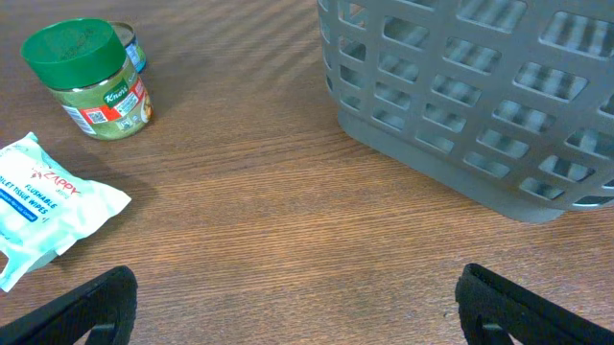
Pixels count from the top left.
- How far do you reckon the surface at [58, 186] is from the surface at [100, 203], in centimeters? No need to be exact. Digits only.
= 3
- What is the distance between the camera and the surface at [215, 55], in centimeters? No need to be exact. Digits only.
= 37
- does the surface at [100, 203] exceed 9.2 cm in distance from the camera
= yes
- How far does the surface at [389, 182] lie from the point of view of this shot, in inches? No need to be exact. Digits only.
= 10
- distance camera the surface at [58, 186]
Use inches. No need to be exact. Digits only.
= 9
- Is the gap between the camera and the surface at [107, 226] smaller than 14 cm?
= no
